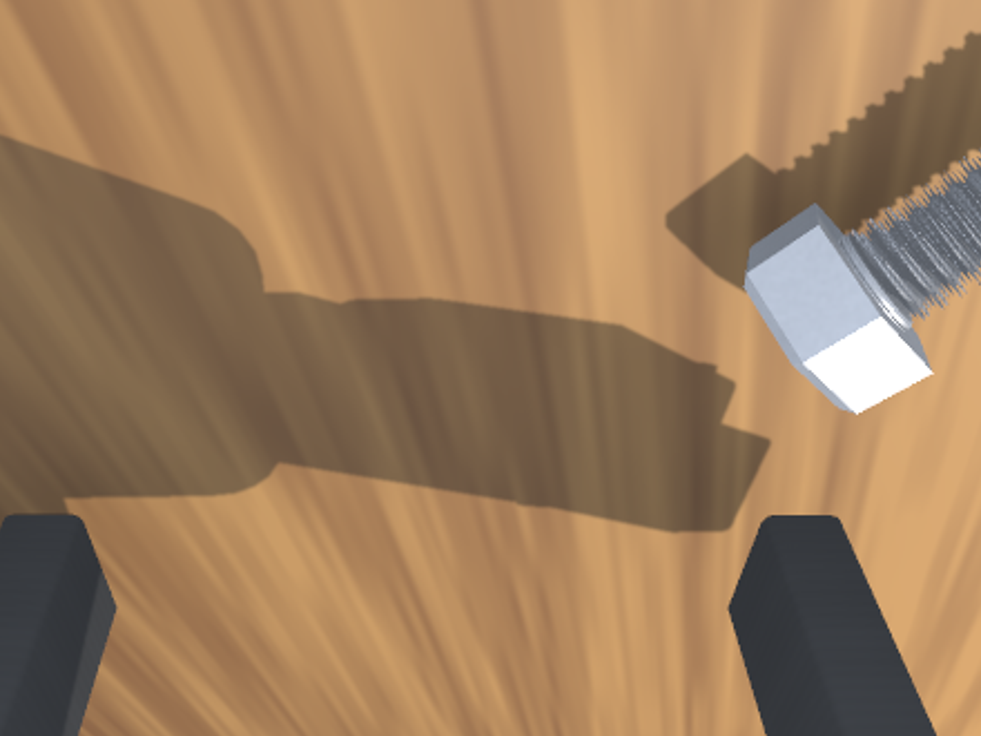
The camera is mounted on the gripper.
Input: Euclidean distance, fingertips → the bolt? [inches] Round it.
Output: ~3 in
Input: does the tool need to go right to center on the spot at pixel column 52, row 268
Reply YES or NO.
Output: NO
